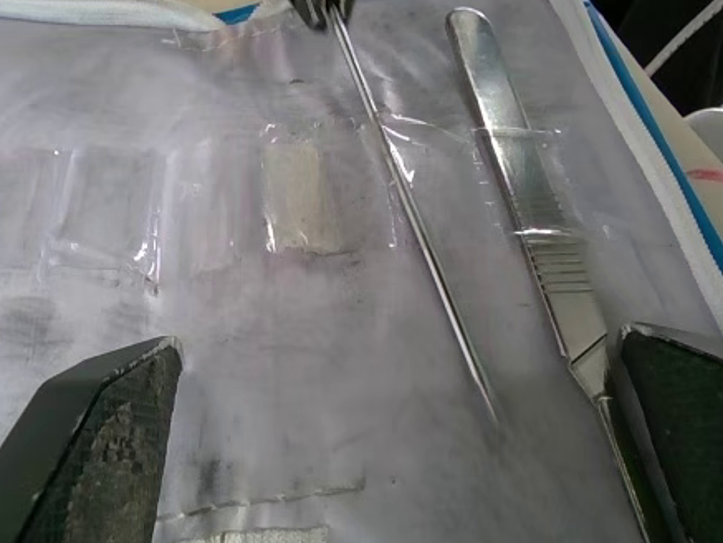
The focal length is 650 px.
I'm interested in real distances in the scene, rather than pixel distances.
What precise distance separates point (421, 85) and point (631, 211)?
5.5cm

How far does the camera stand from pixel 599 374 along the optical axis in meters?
0.099

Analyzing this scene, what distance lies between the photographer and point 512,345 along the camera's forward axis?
10.3 cm

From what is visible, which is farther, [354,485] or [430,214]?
[430,214]

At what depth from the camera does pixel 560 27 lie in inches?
6.49

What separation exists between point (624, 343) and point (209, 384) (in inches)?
2.46

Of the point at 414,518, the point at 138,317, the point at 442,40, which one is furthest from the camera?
the point at 442,40

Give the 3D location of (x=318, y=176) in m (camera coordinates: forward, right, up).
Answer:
(0.129, -0.008, 0.019)

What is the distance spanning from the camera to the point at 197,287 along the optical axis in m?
0.110

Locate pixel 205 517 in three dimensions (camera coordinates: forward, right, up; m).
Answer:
(0.083, -0.020, -0.032)

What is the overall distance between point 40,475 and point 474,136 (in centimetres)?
10.5

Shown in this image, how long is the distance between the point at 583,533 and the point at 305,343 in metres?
0.048

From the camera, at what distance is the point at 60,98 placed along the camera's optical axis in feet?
0.478

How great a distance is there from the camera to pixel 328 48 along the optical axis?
6.21 inches

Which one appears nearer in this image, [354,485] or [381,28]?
[354,485]

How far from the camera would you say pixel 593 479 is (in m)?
0.088

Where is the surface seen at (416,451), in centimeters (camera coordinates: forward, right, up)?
(9.1, 0.8, -2.5)

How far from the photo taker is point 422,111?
0.143 m

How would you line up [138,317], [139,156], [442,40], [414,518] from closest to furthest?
[414,518], [138,317], [139,156], [442,40]

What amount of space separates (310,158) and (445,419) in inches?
2.47

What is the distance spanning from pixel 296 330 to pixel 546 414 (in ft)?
0.131

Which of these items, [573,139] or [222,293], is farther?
[573,139]

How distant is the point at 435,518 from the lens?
84 millimetres
